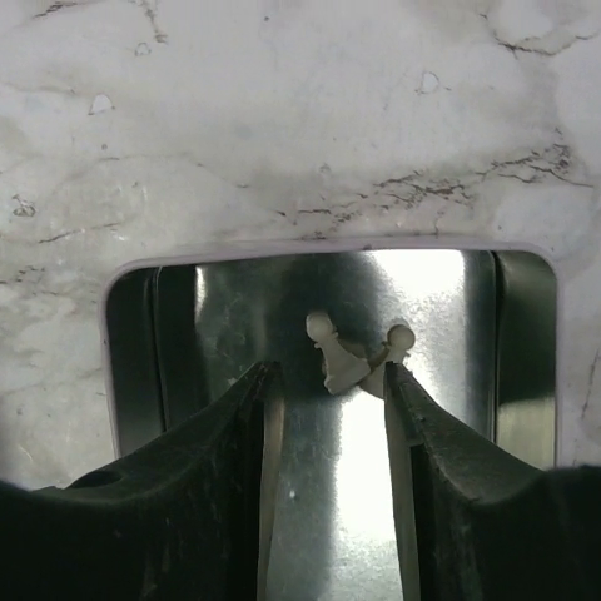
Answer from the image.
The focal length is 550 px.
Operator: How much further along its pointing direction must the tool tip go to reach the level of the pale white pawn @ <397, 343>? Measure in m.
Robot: Something like 0.026 m.
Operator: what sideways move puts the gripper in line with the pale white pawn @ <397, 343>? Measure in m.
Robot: Should be 0.021 m to the right.
